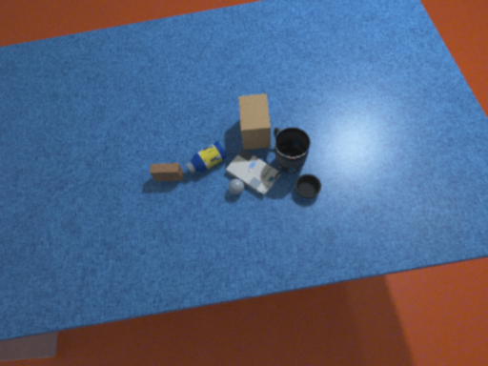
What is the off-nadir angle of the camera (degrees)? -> 25
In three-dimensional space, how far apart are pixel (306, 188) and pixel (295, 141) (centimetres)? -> 12.6
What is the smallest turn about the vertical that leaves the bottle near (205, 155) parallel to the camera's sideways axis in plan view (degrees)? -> 33
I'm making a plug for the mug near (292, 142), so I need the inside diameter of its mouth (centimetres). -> 8.4
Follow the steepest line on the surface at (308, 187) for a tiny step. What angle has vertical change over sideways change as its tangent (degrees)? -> 1
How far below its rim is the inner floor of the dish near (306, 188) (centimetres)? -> 2.0
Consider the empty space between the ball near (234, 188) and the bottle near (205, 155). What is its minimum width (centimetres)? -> 6.8
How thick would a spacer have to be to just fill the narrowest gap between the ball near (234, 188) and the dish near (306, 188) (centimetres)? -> 12.9
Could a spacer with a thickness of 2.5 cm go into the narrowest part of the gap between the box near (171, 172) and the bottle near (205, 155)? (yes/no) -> no
